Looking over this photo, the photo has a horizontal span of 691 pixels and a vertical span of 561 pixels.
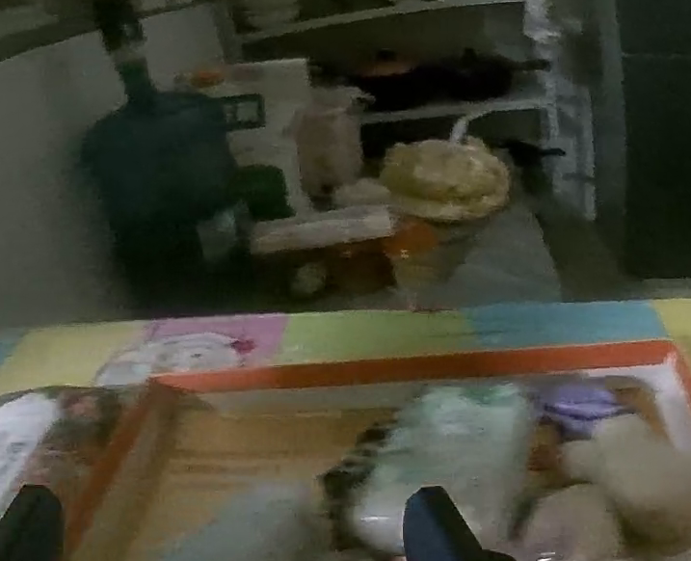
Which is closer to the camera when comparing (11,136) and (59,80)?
(11,136)

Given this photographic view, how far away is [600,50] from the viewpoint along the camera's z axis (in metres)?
1.686

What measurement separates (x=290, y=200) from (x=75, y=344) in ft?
3.101

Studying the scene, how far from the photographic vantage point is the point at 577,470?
21.7 cm

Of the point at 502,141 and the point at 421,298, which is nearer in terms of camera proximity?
the point at 421,298

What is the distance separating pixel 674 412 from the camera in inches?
10.59

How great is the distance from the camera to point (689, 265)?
1808 mm

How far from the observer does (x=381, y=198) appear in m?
1.245

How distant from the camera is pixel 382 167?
1523mm

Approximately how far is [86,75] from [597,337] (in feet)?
3.406

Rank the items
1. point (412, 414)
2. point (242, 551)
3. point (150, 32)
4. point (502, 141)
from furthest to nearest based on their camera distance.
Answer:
1. point (502, 141)
2. point (150, 32)
3. point (412, 414)
4. point (242, 551)

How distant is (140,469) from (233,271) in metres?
0.775

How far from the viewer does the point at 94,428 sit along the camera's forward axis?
0.272 meters

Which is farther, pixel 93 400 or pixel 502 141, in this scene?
pixel 502 141

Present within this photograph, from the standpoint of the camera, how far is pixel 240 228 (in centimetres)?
106.0

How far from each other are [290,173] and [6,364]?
980 mm

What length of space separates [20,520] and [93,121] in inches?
43.57

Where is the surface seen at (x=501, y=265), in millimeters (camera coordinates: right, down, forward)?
(280, -30, 1040)

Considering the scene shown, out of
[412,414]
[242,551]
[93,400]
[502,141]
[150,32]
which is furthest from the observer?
[502,141]

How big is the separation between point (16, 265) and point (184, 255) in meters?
0.312

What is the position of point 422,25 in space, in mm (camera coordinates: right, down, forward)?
(298, -897, 1959)

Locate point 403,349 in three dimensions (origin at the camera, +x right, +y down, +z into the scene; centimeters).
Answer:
(3.7, 4.3, 37.7)

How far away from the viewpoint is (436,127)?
6.270 ft
